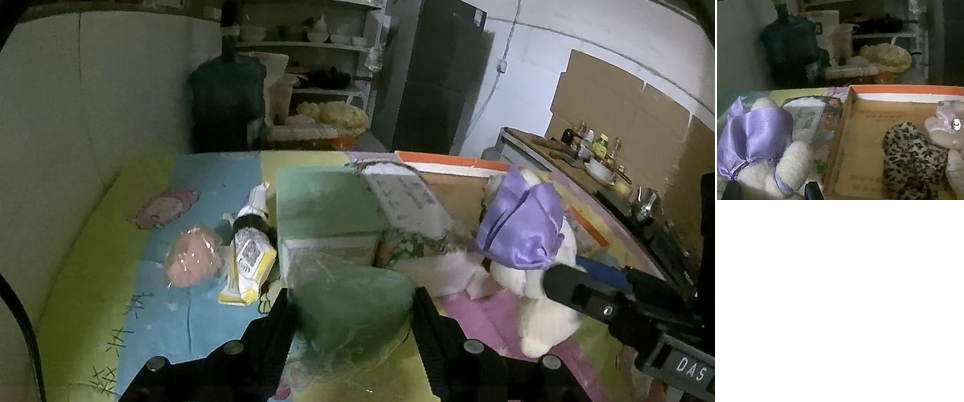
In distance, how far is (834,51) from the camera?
1.401 metres

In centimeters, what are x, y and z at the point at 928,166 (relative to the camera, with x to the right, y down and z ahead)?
(9.6, 6.4, 21.1)

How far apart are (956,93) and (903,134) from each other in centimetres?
17.6

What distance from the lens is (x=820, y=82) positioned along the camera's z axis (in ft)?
3.449

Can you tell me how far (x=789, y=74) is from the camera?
103.0 centimetres

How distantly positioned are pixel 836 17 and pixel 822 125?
3.792 ft

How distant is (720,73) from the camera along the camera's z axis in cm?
65.8

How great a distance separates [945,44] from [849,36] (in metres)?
0.889

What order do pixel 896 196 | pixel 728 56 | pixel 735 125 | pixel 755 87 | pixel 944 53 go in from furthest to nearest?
pixel 944 53, pixel 755 87, pixel 728 56, pixel 896 196, pixel 735 125

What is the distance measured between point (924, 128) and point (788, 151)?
24.0 cm

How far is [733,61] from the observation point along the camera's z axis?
742mm

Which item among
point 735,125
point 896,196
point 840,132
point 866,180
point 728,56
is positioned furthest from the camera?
point 728,56

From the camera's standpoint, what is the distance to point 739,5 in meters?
0.808

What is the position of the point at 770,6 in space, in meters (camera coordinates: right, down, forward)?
(-0.366, -0.558, 1.160)

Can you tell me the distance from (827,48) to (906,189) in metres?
1.217

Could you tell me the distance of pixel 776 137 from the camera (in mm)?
116

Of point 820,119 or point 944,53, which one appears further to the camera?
point 944,53

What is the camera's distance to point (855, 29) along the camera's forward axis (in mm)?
1450

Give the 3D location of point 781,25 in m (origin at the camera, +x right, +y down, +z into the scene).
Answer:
(-0.249, -0.350, 0.944)

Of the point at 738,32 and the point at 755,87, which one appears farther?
the point at 755,87

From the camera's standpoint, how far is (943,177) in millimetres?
221

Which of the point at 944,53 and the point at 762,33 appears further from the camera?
the point at 944,53

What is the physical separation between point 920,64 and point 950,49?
0.535 m
